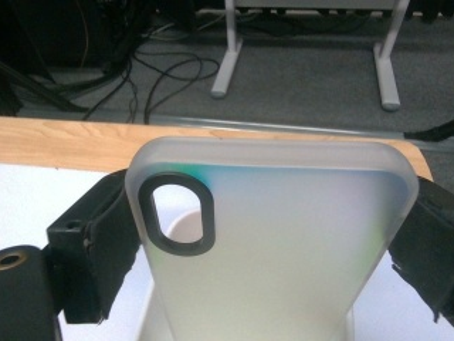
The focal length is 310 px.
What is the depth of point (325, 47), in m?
1.65
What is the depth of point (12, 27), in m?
1.18
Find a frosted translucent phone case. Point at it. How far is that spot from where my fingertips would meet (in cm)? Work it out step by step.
Where the fingertips would meet: at (253, 187), depth ≈ 11.2 cm
Frosted translucent phone case: at (308, 202), depth ≈ 7.2 cm
Forward = object depth − fingertip depth = 7.2 − 11.2 = -4.0 cm
Right of the fingertips ≈ 1.0 cm
Down from the fingertips ≈ 0.1 cm
Distance = √(forward² + right² + down²) = √((-4.0)² + 1.0² + 0.1²) = 4.1 cm
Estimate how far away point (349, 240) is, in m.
0.08
